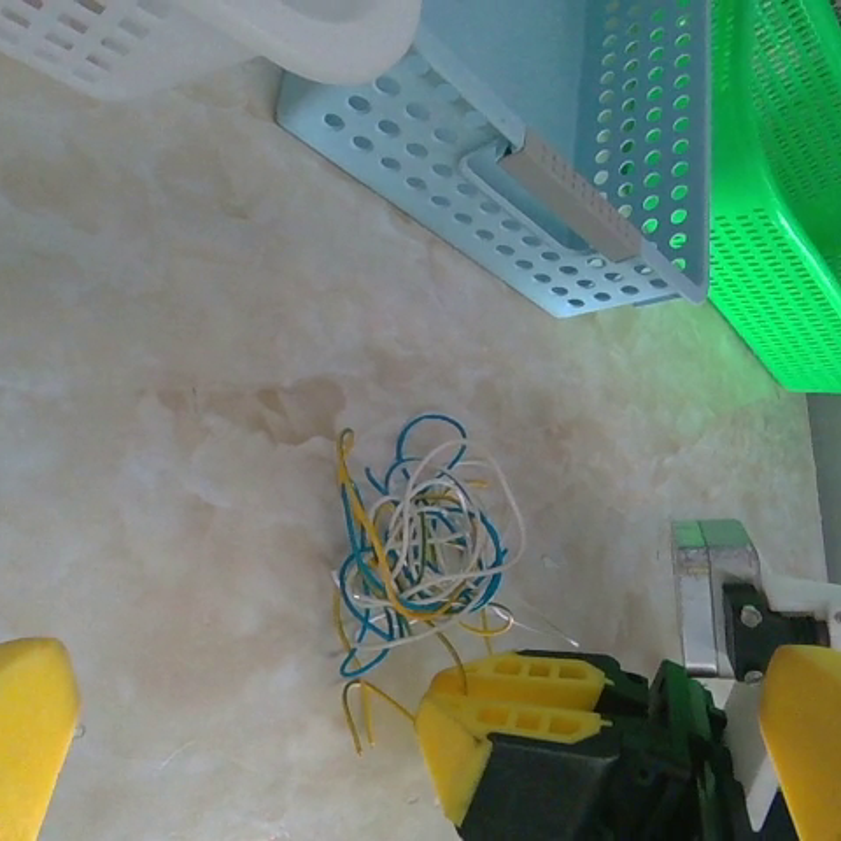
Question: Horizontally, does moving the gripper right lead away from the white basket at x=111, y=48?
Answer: Yep.

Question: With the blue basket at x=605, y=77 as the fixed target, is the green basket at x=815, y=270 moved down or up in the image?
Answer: Up.

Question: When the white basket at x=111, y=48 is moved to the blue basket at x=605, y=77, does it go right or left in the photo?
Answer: Right.

